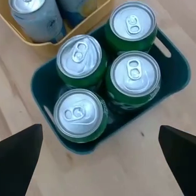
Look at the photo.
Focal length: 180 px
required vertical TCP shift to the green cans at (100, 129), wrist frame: Down by 4.4 centimetres.
